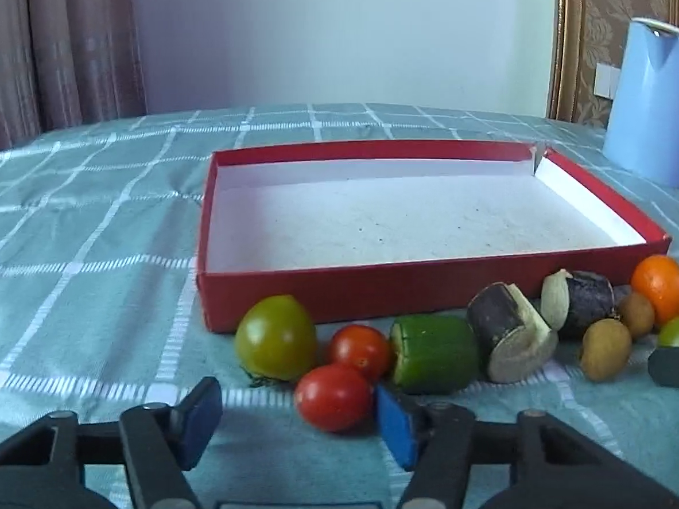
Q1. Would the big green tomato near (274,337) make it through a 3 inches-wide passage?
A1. yes

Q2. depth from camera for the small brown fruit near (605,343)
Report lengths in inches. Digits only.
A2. 6.2

